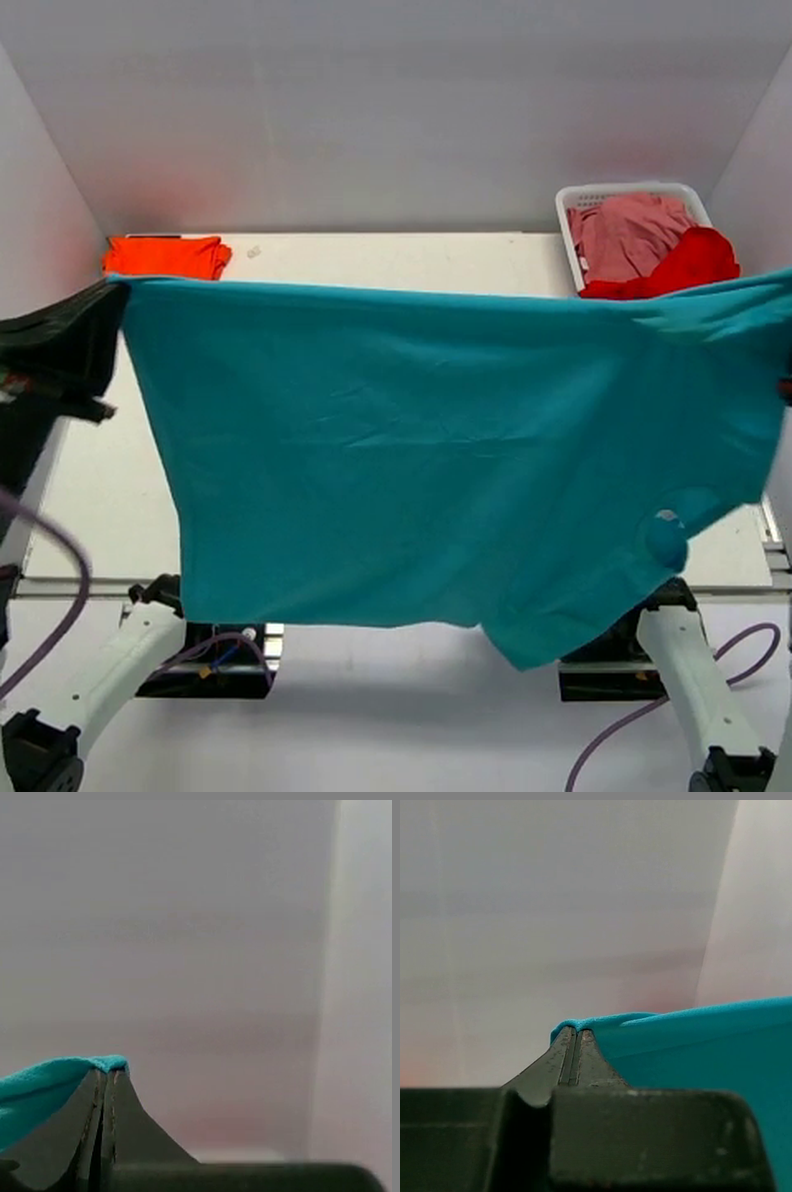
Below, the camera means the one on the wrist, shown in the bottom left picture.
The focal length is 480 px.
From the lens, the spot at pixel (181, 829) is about 74.9 centimetres away.
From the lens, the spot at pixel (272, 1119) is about 90.3 centimetres away.
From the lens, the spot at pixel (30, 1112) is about 14.2 centimetres away.
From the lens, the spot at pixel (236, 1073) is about 86.9 centimetres away.
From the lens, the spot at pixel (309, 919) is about 81.0 centimetres away.
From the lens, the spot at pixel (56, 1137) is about 8.5 centimetres away.
